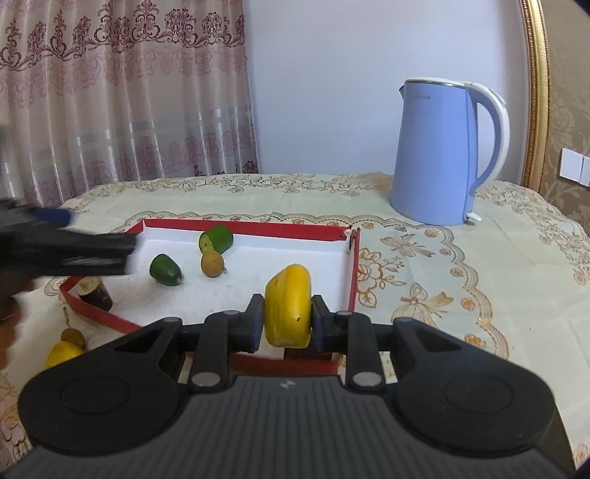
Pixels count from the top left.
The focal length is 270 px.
estimated depth of the blue kettle at pixel (443, 151): 35 cm
deeper object, the yellow fruit slice at pixel (288, 306) vs the small yellow-brown round fruit at pixel (212, 264): the small yellow-brown round fruit
distance camera to the small brown fruit at pixel (73, 335): 19 cm
